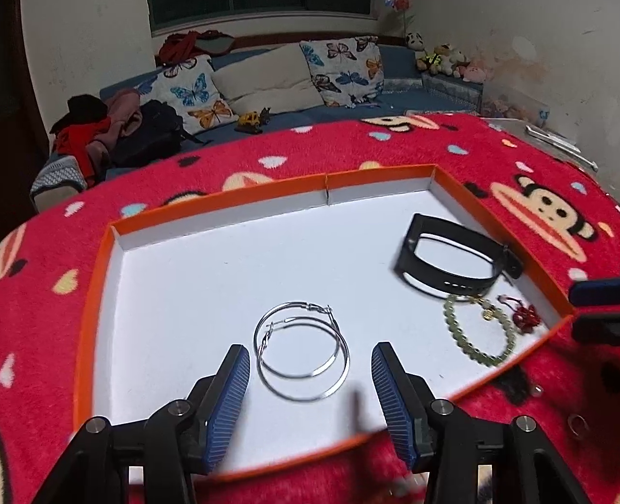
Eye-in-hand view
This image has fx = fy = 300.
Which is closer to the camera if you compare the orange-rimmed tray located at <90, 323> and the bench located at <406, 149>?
the orange-rimmed tray
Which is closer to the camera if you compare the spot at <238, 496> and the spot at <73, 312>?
the spot at <238, 496>
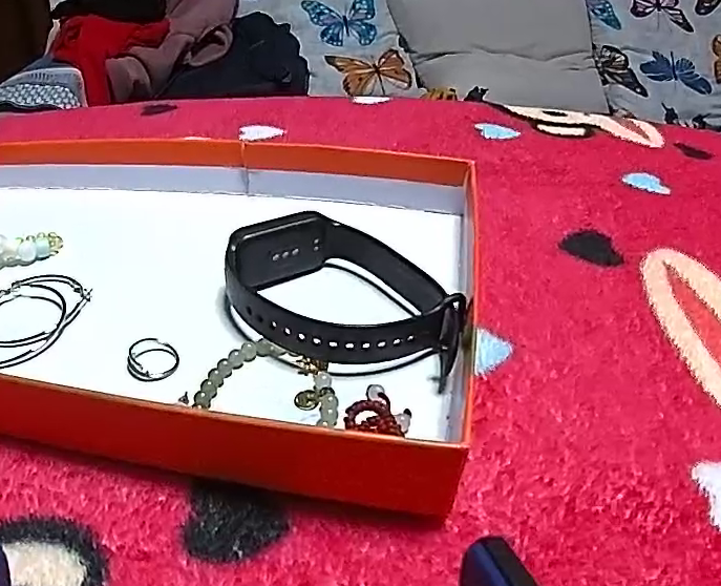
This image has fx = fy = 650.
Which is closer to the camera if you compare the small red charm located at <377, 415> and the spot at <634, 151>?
the small red charm located at <377, 415>
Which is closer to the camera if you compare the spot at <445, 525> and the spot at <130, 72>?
the spot at <445, 525>
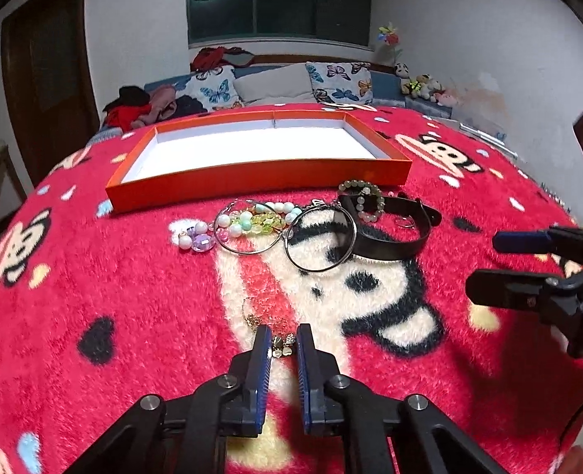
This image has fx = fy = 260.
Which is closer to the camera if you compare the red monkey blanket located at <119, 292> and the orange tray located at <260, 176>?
the red monkey blanket
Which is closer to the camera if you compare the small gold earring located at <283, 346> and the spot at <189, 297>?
the small gold earring located at <283, 346>
